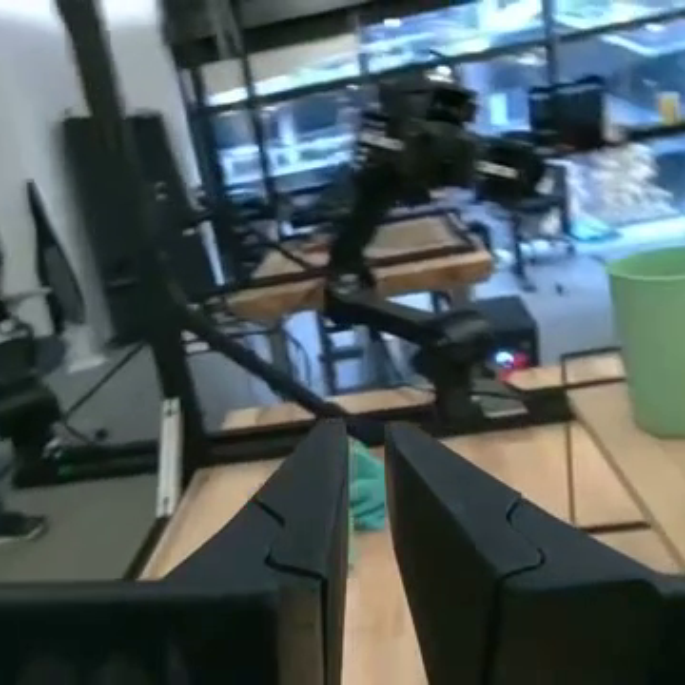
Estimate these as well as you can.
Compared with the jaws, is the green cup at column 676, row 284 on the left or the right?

right

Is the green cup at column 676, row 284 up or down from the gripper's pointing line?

down

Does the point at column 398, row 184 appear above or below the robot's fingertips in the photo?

above

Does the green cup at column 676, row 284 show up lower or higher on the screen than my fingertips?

higher

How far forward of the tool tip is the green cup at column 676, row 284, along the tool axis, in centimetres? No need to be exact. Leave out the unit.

29

